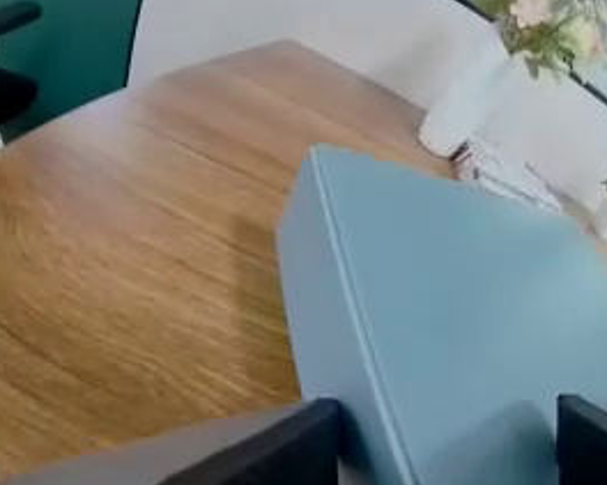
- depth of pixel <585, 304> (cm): 10.5
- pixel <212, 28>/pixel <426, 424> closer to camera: pixel <426, 424>
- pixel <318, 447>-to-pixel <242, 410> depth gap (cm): 7.4
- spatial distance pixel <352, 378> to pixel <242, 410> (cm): 8.2
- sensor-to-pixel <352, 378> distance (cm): 9.0
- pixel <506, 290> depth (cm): 10.3
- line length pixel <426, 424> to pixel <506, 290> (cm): 5.6
